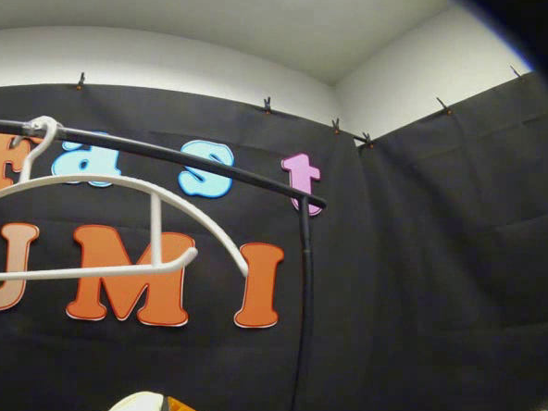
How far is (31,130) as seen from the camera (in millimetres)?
248

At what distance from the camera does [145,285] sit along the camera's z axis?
0.82 m

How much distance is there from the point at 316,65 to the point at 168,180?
245.3 centimetres

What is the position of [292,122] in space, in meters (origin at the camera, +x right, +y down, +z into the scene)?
(0.125, -0.481, 1.502)

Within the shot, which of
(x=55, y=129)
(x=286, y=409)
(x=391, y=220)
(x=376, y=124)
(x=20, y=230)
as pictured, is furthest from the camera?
(x=376, y=124)

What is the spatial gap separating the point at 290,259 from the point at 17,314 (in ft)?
3.25

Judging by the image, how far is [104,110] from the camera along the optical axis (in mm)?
1028

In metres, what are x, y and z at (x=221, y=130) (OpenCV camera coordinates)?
(-0.202, -0.375, 1.256)

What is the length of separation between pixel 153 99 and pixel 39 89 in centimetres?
51.1

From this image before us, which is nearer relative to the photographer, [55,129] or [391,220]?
[55,129]

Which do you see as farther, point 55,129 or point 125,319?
point 125,319

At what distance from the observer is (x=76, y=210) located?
0.82 m

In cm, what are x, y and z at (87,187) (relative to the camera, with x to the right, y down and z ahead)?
(-62.0, -9.3, 86.9)

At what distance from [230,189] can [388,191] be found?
85.3cm

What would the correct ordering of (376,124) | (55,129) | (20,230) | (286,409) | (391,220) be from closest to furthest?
(55,129) < (20,230) < (286,409) < (391,220) < (376,124)

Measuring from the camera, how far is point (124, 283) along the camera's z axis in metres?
0.79

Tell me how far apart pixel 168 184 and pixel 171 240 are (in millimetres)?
242

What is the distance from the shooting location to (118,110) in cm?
106.1

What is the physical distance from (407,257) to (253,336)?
819 millimetres

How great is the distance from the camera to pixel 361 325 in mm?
1212

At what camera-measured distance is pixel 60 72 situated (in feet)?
4.49

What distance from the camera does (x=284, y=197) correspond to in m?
1.26

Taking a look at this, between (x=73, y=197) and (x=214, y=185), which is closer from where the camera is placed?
(x=73, y=197)
